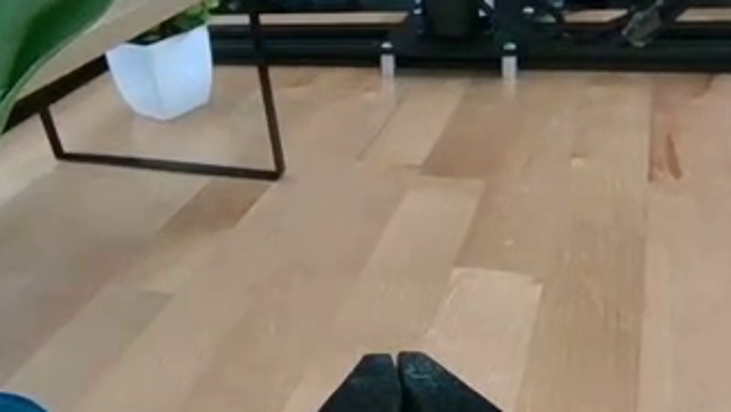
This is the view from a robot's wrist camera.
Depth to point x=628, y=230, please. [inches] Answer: 16.3 inches
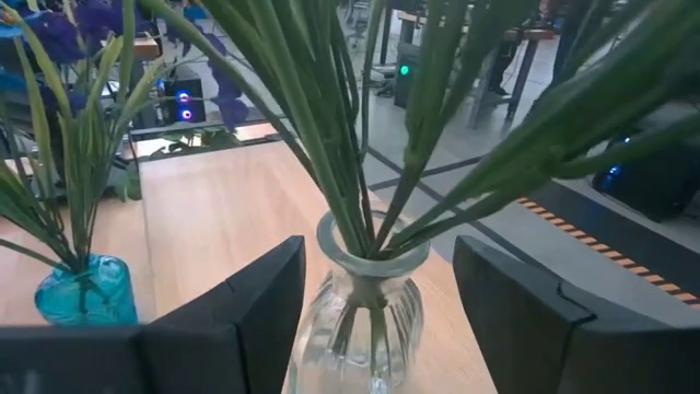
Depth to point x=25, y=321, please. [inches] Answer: 14.1 inches
